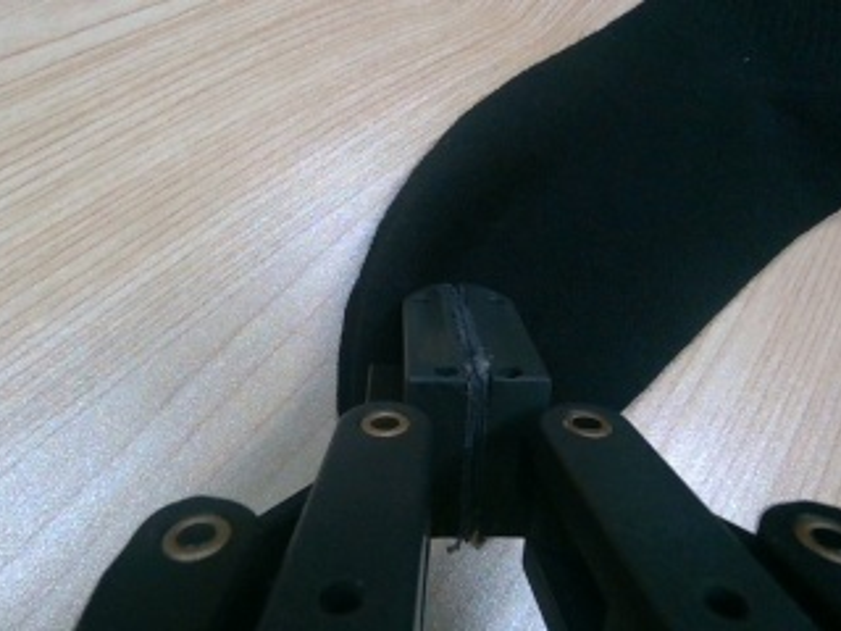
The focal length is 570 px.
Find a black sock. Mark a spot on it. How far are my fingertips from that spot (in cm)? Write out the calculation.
Where the fingertips would meet: at (448, 353), depth ~ 11.4 cm
Black sock: at (621, 185), depth ~ 13.2 cm
Ahead = object depth - fingertip depth = 13.2 - 11.4 = 1.8 cm
Right of the fingertips ~ 4.2 cm
Down from the fingertips ~ -3.8 cm
Distance = sqrt(ahead**2 + right**2 + down**2) = sqrt(1.8**2 + 4.2**2 + (-3.8)**2) = 5.9 cm
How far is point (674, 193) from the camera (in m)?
0.134
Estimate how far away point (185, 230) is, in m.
0.121
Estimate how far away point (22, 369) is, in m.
0.102
